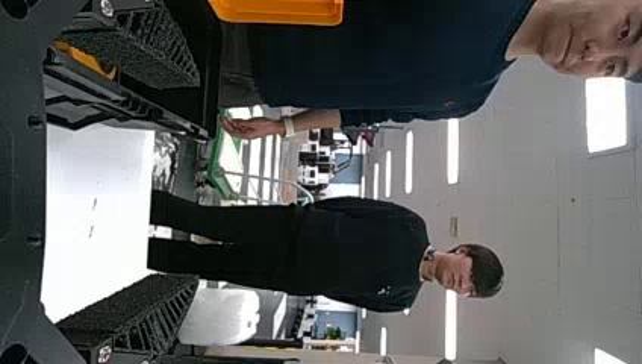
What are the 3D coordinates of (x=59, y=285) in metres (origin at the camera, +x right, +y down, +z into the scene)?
(-0.309, 0.125, 0.385)

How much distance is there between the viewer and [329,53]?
63.1cm

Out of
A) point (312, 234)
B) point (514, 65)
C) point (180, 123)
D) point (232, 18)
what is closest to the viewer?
point (180, 123)

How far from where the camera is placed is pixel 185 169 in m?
2.42

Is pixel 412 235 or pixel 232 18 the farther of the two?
pixel 412 235

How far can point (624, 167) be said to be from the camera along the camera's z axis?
1.84 m

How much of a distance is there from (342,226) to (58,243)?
1097mm

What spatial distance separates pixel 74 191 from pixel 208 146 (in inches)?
95.93

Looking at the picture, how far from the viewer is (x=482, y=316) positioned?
3.37m

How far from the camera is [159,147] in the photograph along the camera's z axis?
2.02 metres

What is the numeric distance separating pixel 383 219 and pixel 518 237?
2.03m

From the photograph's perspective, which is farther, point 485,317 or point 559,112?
point 485,317

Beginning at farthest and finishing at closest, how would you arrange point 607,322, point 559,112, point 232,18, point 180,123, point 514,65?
point 514,65 → point 559,112 → point 607,322 → point 232,18 → point 180,123

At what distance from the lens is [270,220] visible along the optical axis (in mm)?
1383

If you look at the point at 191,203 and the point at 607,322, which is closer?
the point at 191,203

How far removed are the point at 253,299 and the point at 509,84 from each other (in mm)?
3050

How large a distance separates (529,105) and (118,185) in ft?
10.53

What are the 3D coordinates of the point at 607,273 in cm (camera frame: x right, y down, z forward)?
(168.3, 54.7, 191.0)

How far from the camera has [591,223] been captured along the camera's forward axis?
6.721 feet

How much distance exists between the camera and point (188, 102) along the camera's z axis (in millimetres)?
471

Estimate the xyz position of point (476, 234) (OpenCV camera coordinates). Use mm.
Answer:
(1727, 599, 3647)

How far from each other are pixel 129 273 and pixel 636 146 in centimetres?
237.0

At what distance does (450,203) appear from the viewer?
444.3cm
